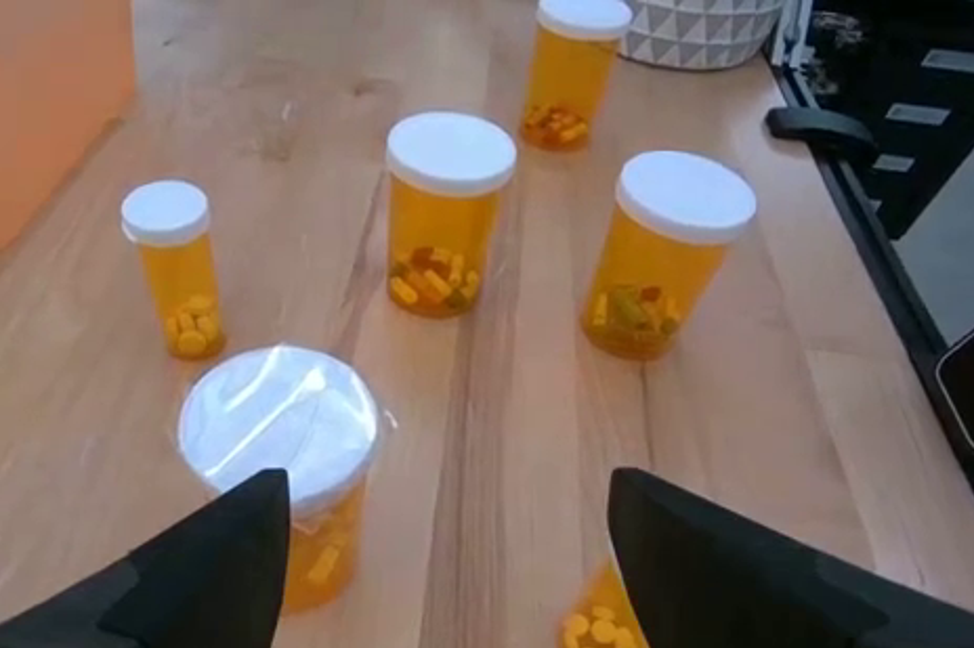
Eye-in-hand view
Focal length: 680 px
> longest dimension the small bottle @ (450, 149)
(Unit: mm) Format: JSON
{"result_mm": 74}
